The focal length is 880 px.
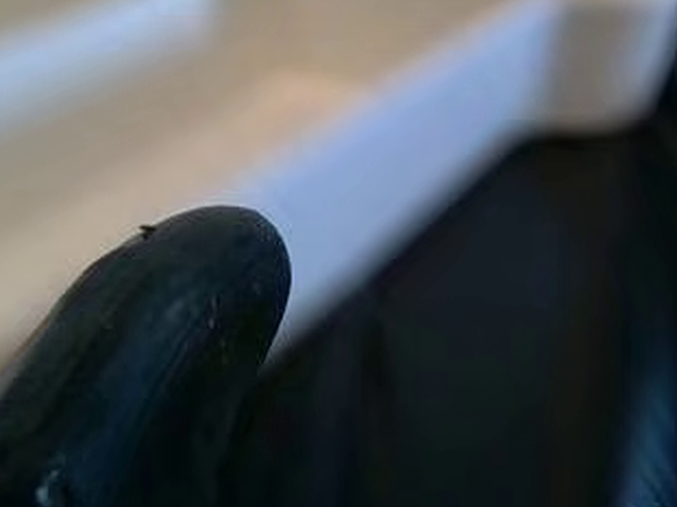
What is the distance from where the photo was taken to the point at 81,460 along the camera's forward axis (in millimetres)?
66

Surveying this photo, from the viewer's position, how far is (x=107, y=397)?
2.72 inches

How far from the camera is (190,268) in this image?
8.4 cm

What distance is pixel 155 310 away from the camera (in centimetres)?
7.7

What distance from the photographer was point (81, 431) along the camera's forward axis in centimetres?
6.7

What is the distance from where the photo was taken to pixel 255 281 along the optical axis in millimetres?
92

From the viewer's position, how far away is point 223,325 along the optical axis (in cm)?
8.3

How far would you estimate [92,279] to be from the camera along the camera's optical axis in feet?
0.275

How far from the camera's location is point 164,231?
9.6cm

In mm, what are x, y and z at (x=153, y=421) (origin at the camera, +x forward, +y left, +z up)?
(72, 14, -12)
